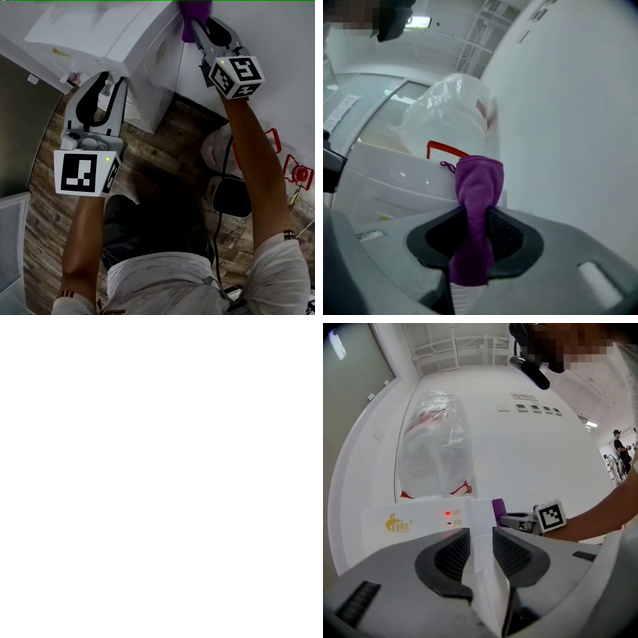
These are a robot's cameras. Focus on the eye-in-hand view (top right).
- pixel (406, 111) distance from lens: 22.2 cm
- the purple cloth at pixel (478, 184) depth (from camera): 10.7 cm
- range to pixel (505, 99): 30.1 cm
